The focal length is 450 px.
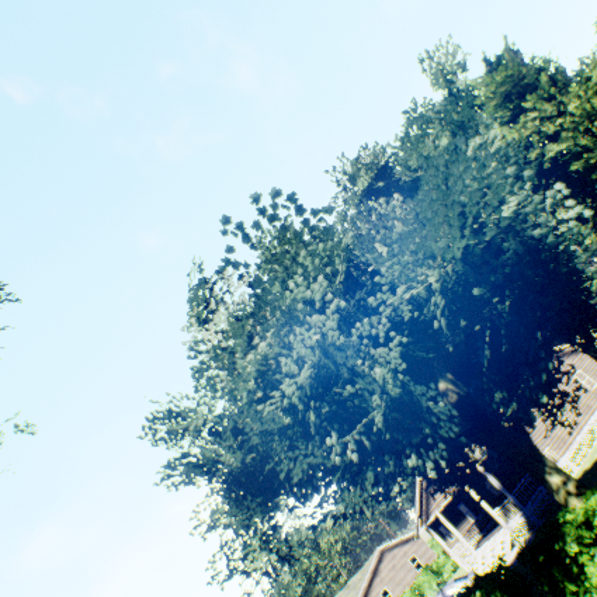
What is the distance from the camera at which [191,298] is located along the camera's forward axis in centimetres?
1378

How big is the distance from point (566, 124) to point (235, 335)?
3433 cm

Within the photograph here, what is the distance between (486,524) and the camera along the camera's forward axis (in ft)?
112

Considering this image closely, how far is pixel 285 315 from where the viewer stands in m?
10.2

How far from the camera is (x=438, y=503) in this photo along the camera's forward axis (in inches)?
1230

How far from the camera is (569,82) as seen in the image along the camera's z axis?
35139mm

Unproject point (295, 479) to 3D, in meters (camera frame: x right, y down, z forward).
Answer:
(-0.03, 4.11, 10.42)

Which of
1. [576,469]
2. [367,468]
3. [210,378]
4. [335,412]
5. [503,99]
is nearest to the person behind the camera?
[335,412]

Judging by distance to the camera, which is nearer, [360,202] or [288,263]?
[288,263]

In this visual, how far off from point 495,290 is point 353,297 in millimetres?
3448

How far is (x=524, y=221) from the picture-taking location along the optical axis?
8105 mm

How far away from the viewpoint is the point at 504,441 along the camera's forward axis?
12.5 metres

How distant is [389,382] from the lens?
9.27 metres

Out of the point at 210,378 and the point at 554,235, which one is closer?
the point at 554,235

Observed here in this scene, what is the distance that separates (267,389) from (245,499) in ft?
13.9

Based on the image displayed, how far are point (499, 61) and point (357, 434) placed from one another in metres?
42.2

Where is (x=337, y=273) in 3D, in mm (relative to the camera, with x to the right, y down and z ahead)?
(1014, -654, 11252)

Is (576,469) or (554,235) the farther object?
(576,469)

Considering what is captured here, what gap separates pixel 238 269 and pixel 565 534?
1053 cm

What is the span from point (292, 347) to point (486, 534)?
31.2 m

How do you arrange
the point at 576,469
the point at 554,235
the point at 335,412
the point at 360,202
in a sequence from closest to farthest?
the point at 554,235
the point at 335,412
the point at 576,469
the point at 360,202

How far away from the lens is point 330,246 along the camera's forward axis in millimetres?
10893

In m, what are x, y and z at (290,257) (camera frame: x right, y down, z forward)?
(-0.19, -1.09, 11.79)
